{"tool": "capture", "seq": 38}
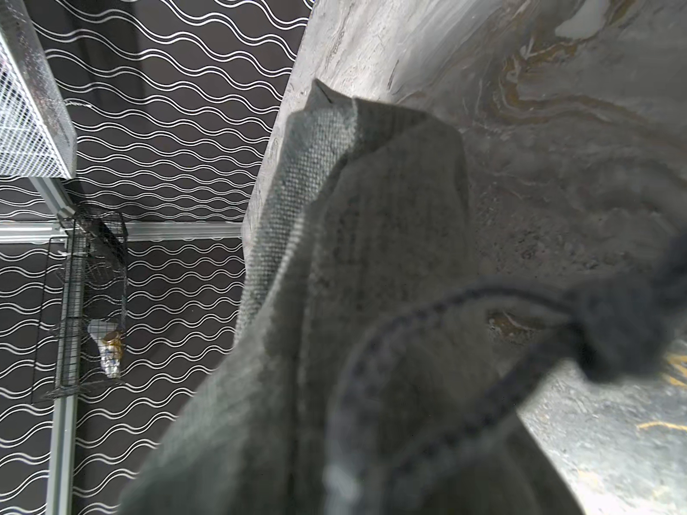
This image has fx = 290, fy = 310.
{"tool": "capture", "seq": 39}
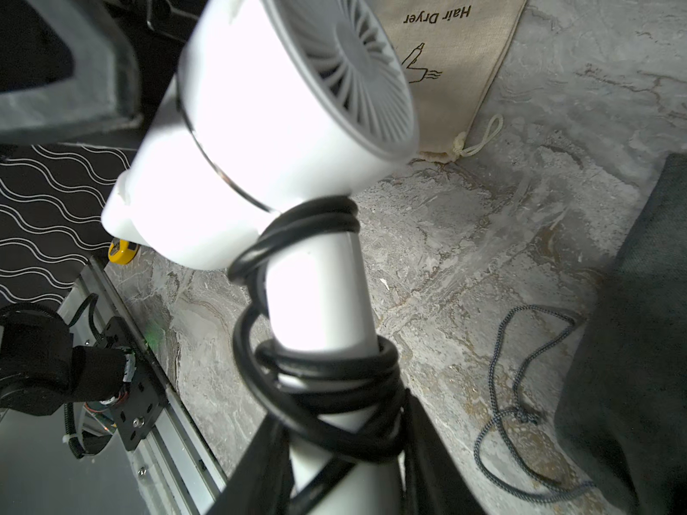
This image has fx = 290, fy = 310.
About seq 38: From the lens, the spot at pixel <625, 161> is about 4.8 in away.
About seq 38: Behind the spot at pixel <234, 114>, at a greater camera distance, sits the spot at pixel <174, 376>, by 6.8 in.
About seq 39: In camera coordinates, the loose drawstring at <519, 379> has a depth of 8.4 in.
